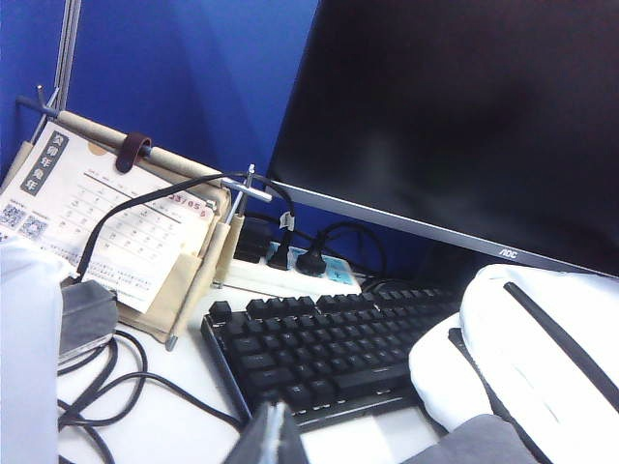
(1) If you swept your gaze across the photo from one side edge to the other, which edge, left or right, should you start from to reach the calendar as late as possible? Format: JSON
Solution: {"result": "right"}
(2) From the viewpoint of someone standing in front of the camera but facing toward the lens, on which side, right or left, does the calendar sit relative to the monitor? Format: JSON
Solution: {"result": "right"}
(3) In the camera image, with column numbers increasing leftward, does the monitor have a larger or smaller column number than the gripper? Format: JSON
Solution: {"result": "smaller"}
